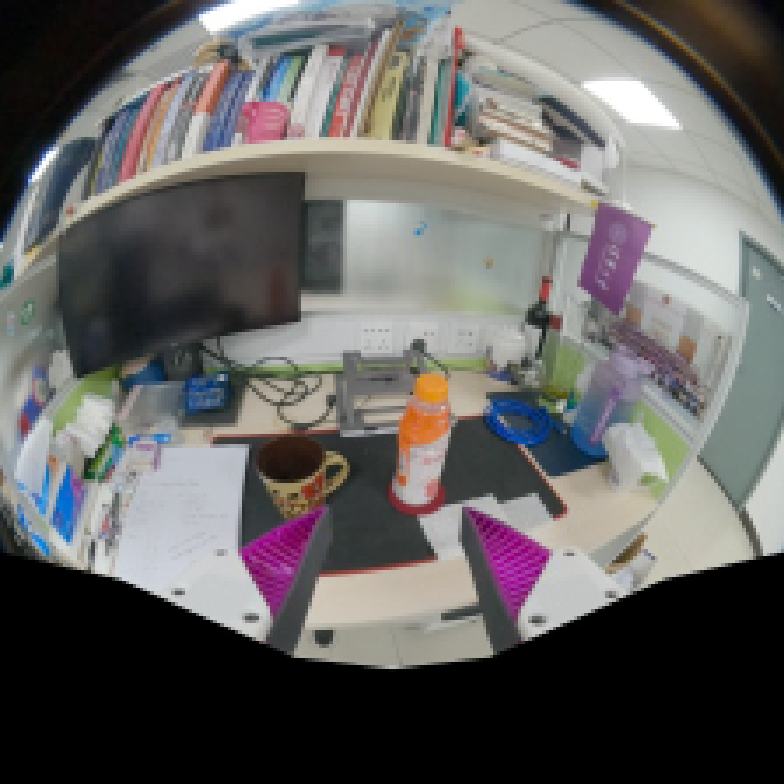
- As a diptych made by cutting this image in two, which panel shows the dark monitor, right or left?
= left
- A lid slides in horizontally and hides the orange cap at (428, 386) only after hiding the dark monitor. From which side of the image does it enter: right or left?
= left
- As the camera sees it, on which side, right or left, is the orange drink bottle at (425, 425) free to be touched without a sideways swipe also catching the brown patterned mug?
= right
- If the screen darkens row by row starting at the bottom, which of the dark monitor or the orange drink bottle at (425, 425) goes dark first?
= the orange drink bottle
- In a mirrored, selfie-style preview of this shot, which way from the orange drink bottle at (425, 425) is the brown patterned mug: left or right?
= right
